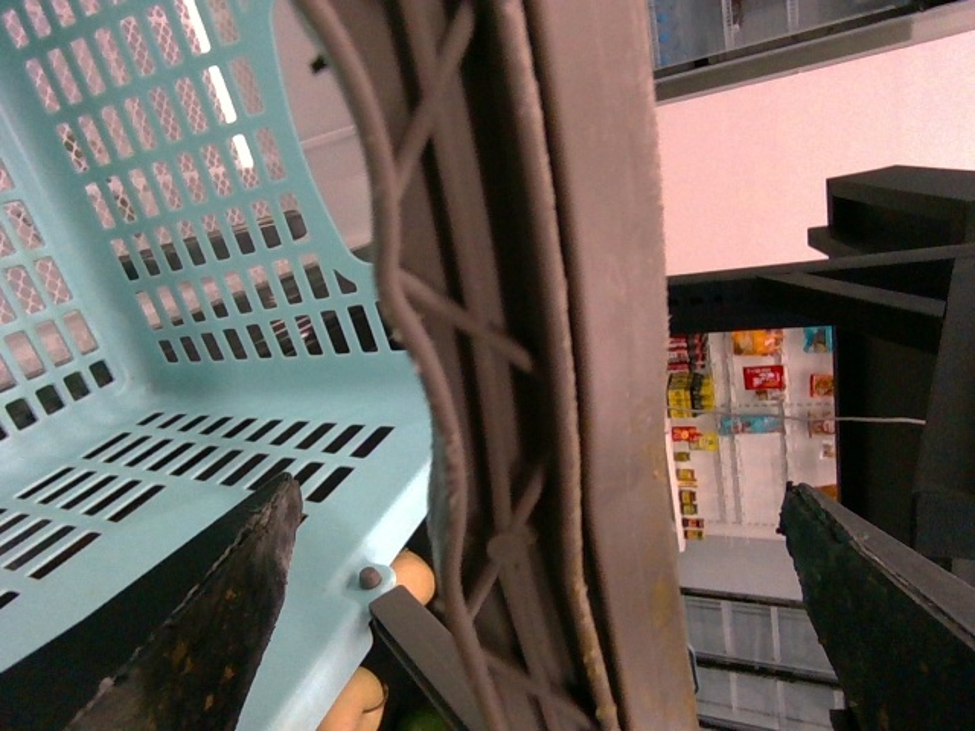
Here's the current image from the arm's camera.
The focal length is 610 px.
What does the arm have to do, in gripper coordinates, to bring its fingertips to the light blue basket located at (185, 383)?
0.171 meters to the left, 0.099 meters down and 0.203 meters forward

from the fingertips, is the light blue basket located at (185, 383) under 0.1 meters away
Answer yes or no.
no

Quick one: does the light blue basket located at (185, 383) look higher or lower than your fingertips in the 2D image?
higher

